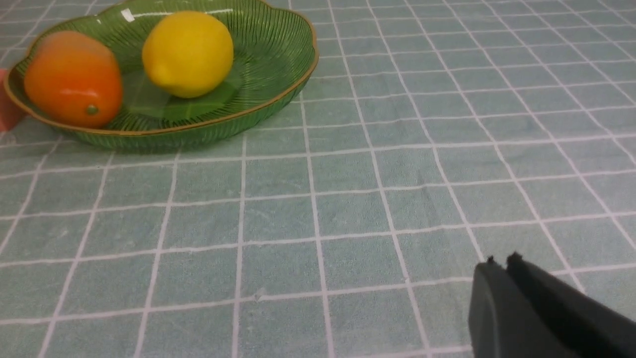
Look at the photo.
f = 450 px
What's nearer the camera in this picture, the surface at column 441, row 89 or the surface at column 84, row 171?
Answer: the surface at column 84, row 171
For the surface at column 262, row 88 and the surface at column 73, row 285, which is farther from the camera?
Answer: the surface at column 262, row 88
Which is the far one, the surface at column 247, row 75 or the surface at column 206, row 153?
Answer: the surface at column 247, row 75
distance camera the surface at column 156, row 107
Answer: around 0.393 m
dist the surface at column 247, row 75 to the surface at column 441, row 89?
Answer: around 0.183 m
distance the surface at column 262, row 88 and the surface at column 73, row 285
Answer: around 0.230 m
